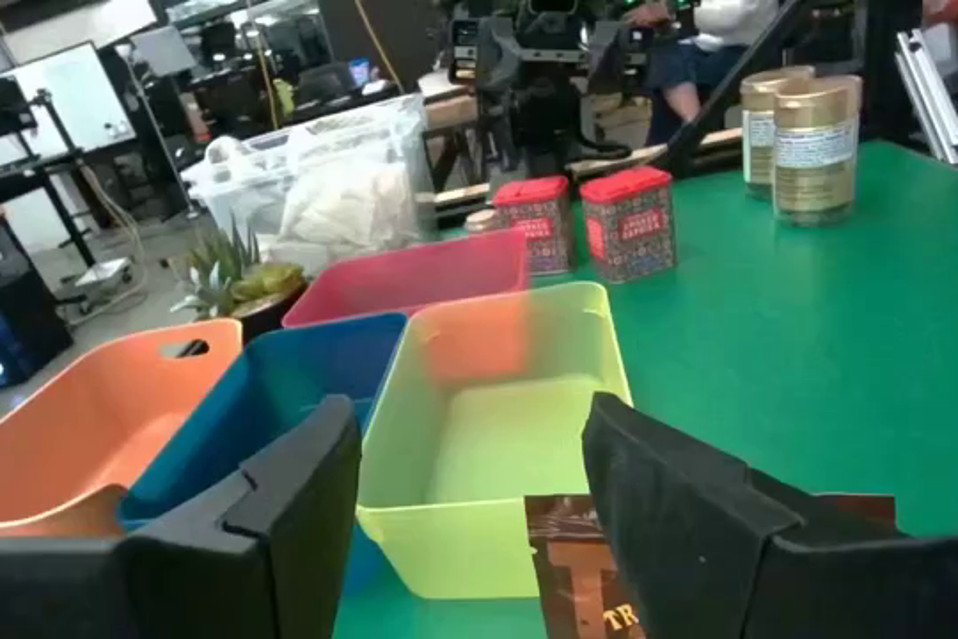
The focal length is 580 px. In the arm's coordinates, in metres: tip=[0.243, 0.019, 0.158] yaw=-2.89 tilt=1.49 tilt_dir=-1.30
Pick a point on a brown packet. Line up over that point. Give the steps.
Brown packet: pixel (586, 602)
Going straight down, the gripper lands: below the picture
Gap right in the picture: about 0.016 m
Gap up in the picture: about 0.019 m
Picture right, in the arm's axes = (cos(yaw), sin(yaw)) = (cos(-2.89), sin(-2.89)) = (-0.969, -0.249)
Picture up, in the arm's axes = (-sin(yaw), cos(yaw)) = (0.249, -0.969)
Move = gap right * picture right + gap up * picture up = 0.016 * (-0.969, -0.249) + 0.019 * (0.249, -0.969) = (-0.011, -0.022) m
New position = tip + move = (0.243, 0.019) + (-0.011, -0.022) = (0.232, -0.003) m
Distance to move = sqrt((-0.011)^2 + (-0.022)^2) = 0.025 m
Lined up already (within 0.02 m)? 0.025 >= 0.02, so no
